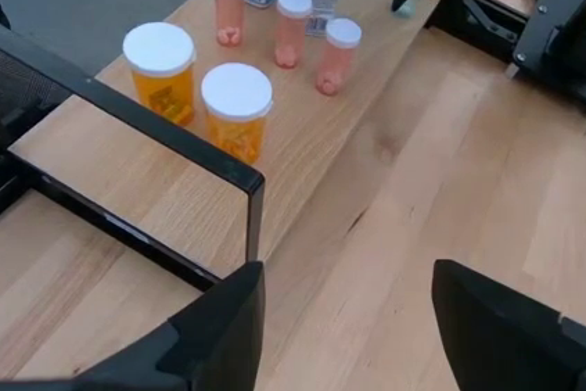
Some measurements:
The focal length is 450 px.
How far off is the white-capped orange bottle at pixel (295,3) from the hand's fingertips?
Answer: ~0.296 meters.
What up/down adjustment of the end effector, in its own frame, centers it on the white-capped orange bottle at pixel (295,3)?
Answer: Up by 0.081 meters.
